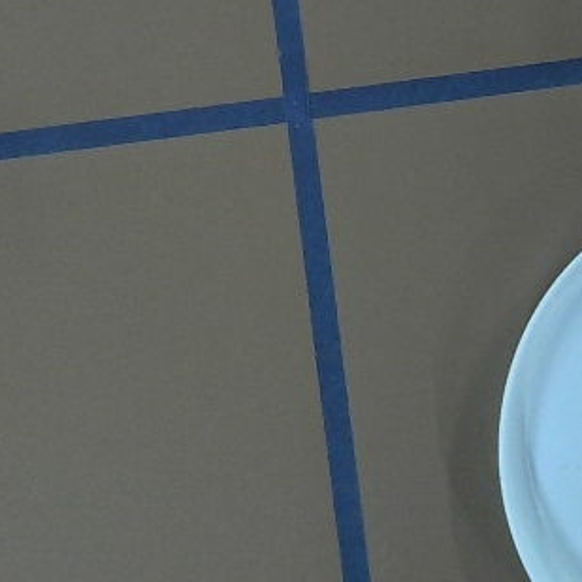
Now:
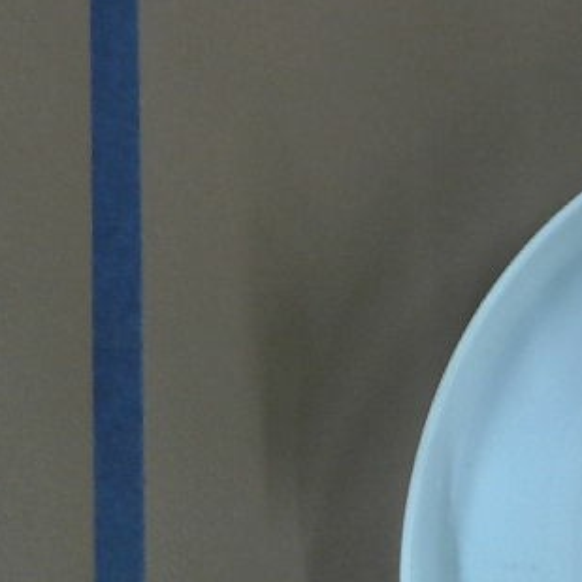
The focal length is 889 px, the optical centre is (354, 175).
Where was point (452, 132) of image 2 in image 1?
[511, 218]
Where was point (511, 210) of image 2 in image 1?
[552, 260]
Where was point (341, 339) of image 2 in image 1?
[458, 347]
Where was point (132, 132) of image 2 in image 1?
[325, 239]
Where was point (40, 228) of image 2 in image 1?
[280, 300]
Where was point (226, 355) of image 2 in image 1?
[393, 362]
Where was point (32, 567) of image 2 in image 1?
[298, 491]
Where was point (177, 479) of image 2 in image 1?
[373, 435]
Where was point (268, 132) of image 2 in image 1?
[402, 230]
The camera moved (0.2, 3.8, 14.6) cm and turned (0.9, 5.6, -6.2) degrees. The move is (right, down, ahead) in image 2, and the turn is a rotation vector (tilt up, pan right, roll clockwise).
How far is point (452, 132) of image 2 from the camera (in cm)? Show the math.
Match in image 1: (511, 218)
Lens distortion: small
Corrected for the turn = (511, 218) rotated by (-0.9, -5.6, 6.2) degrees = (417, 243)
Shift in y = 243 − 132 = 111 px
Pixels from centre = 243 − 175 = 68 px
Depth = (focal length × move down − pixels from centre × move ahead) / shift = (889 × 3.8 − 68 × 14.6) / 111 = (3378.2 − 992.8) / 111 = 2385.4 / 111 = 21.5 cm
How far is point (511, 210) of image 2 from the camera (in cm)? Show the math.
Match in image 1: (552, 260)
Lens distortion: small
Corrected for the turn = (552, 260) rotated by (-0.9, -5.6, 6.2) degrees = (452, 289)
Shift in y = 289 − 210 = 79 px
Pixels from centre = 289 − 175 = 114 px
Depth = (focal length × move down − pixels from centre × move ahead) / shift = (889 × 3.8 − 114 × 14.6) / 79 = (3378.2 − 1664.4) / 79 = 1713.8 / 79 = 21.7 cm
